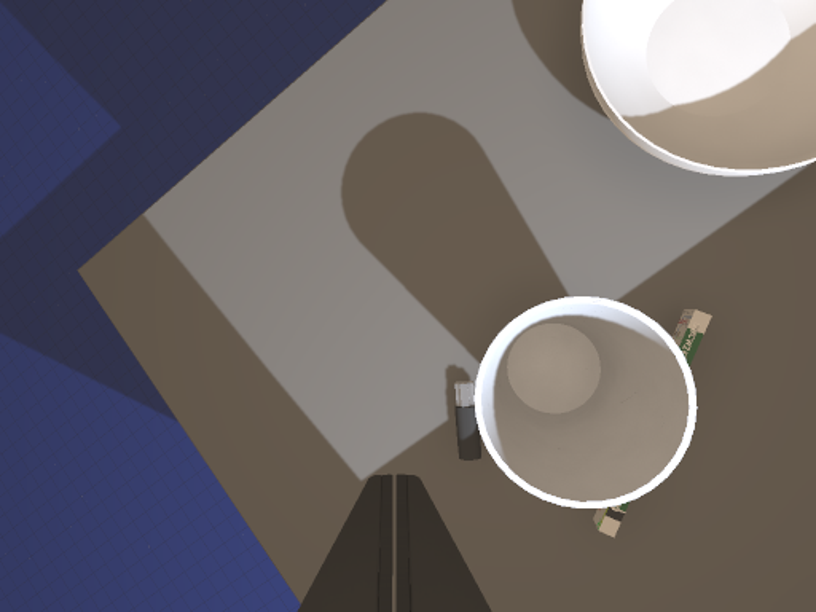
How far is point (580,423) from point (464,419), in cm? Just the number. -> 7.1
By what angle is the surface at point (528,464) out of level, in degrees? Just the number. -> 83
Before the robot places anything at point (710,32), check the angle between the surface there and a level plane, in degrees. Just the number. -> 0
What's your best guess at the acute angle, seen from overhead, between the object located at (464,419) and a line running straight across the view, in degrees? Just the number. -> 85
